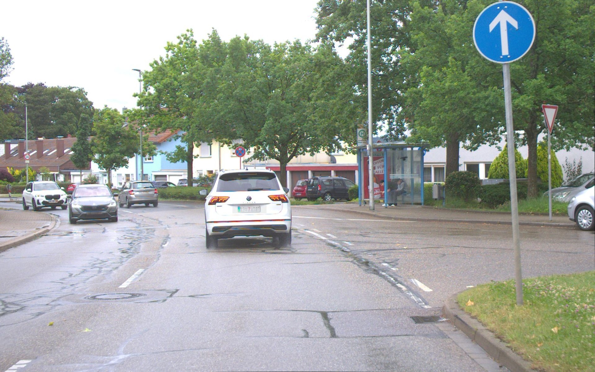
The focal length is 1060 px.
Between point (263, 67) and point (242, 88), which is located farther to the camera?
point (263, 67)

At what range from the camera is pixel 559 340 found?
8.14 metres

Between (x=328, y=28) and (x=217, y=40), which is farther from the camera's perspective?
(x=217, y=40)

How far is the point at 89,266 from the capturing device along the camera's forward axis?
18.8 meters

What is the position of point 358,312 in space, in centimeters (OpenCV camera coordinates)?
(68, 140, 1154)

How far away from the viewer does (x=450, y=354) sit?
8.78 m

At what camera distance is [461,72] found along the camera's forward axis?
29669 millimetres

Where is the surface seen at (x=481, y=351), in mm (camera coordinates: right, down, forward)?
(1548, 1396, 8829)

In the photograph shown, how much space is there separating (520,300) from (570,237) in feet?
44.8

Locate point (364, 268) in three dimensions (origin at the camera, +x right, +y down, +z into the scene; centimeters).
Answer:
(108, 135, 1666)

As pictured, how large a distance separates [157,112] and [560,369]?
6147 centimetres

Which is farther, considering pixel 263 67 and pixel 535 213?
pixel 263 67

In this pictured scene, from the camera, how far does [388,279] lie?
14858mm

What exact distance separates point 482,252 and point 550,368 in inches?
479

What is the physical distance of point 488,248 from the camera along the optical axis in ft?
66.0

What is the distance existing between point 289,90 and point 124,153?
87.6ft

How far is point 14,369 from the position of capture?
27.5ft

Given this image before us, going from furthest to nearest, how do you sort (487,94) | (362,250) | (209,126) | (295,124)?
(209,126) > (295,124) > (487,94) > (362,250)

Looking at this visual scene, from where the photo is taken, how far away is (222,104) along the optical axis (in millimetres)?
56872

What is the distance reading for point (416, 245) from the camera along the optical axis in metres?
21.7

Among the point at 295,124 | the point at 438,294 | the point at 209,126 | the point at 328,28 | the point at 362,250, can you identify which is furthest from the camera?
the point at 209,126

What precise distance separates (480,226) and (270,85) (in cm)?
2889

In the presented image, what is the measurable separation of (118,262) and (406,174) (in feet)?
72.7
